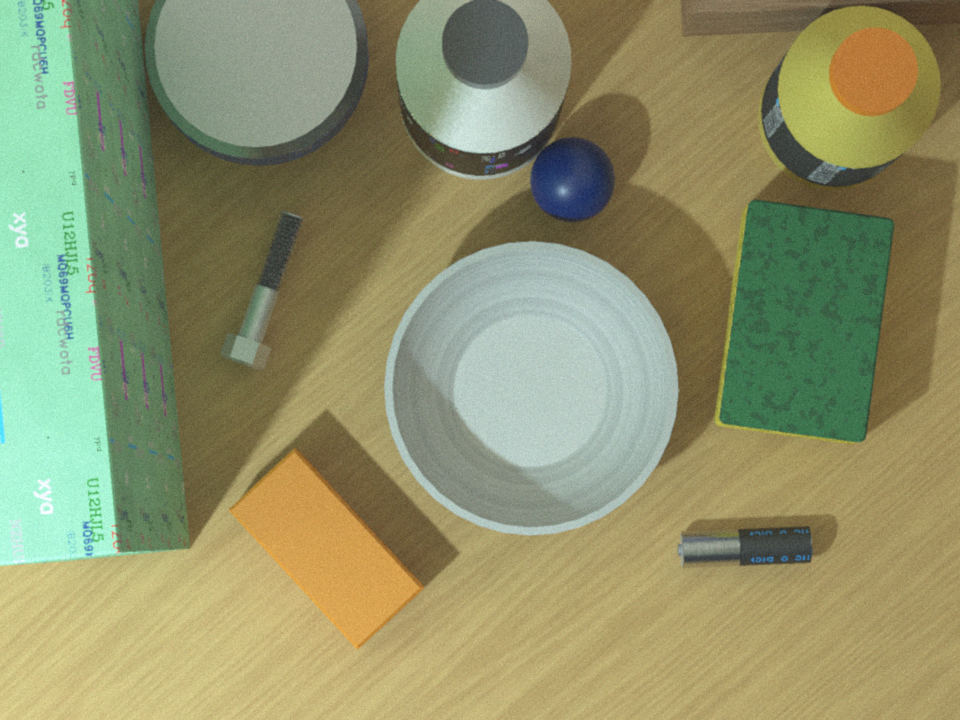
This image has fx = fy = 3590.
estimated depth of the block near <326, 548> (metres) ... 1.4
estimated depth of the sponge near <804, 322> (metres) ... 1.4
estimated depth of the battery near <745, 547> (metres) ... 1.4
